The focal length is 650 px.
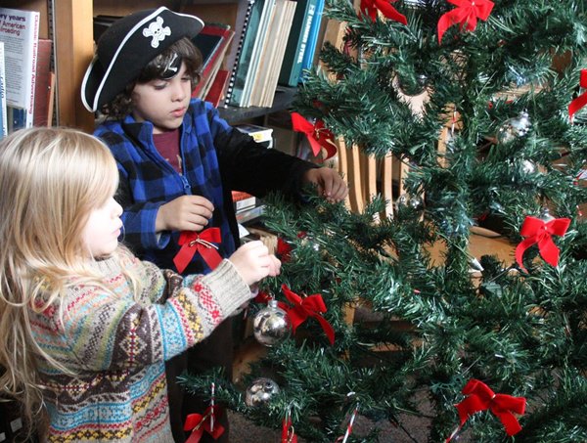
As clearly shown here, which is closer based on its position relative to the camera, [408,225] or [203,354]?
[408,225]

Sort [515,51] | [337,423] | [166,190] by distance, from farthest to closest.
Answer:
[166,190], [337,423], [515,51]

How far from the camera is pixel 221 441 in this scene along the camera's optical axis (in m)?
1.40

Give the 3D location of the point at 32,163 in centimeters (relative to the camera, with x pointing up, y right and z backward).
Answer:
(8, -36, -89)

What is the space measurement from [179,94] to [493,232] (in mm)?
852

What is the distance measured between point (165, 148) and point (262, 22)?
1.79 ft

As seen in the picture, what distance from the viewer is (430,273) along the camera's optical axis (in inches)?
36.4

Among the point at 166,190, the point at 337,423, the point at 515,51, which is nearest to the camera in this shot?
the point at 515,51

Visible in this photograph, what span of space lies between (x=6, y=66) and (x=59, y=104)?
0.38 ft

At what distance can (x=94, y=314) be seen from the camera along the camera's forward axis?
89cm

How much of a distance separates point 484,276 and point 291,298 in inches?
12.4

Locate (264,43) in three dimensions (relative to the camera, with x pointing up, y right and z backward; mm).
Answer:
(461, -75, -1672)

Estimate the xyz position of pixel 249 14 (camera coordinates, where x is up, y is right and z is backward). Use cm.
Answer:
(53, -11, -164)

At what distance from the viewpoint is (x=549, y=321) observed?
92 cm

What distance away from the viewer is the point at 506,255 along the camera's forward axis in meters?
1.68

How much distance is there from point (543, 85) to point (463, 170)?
0.18m

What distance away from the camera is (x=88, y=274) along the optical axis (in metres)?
0.93

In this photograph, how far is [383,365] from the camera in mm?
1016

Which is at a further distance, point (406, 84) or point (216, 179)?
point (216, 179)

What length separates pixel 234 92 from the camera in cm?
168

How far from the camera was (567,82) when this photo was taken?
33.3 inches

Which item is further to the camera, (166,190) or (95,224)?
(166,190)

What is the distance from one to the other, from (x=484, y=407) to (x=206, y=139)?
2.56 feet
